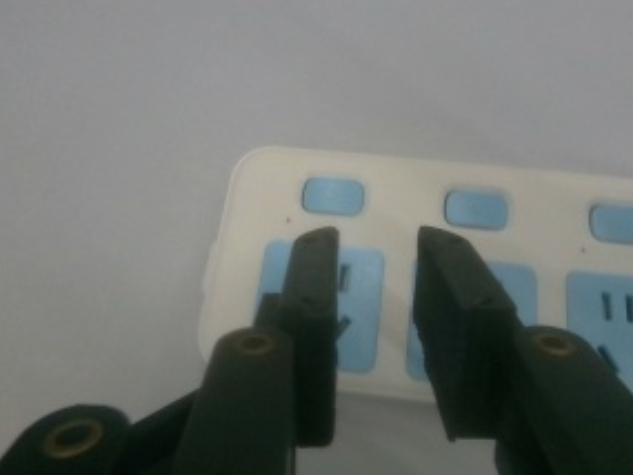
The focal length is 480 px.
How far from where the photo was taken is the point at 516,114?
0.606 feet

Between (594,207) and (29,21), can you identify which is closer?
(594,207)

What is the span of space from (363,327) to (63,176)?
0.132 metres

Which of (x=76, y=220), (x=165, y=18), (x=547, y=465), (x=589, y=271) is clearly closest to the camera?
(x=547, y=465)

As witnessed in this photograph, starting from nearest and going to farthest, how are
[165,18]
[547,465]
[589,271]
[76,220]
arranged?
[547,465] < [589,271] < [76,220] < [165,18]

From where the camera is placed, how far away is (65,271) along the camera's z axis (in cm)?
17.4

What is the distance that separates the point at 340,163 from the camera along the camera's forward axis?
14.9cm

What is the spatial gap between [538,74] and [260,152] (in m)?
0.120

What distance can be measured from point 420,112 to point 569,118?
5.8 cm

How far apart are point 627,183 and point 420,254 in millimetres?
86

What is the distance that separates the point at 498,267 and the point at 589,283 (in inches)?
0.98

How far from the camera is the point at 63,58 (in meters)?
0.207

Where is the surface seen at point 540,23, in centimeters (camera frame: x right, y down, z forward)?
(9.5, -9.0, 19.9)

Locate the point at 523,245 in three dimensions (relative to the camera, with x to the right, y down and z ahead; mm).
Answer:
(59, 2, 135)

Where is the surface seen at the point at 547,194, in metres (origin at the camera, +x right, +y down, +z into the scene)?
(0.069, -0.013, 0.140)

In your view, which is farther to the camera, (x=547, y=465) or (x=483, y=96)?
(x=483, y=96)

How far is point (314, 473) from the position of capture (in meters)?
0.147

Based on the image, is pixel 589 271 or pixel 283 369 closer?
pixel 283 369

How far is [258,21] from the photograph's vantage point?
0.682 ft

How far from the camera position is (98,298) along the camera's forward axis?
170 mm

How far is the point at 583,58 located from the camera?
0.191 m

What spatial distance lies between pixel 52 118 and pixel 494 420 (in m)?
0.197

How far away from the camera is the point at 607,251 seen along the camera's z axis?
0.435 feet
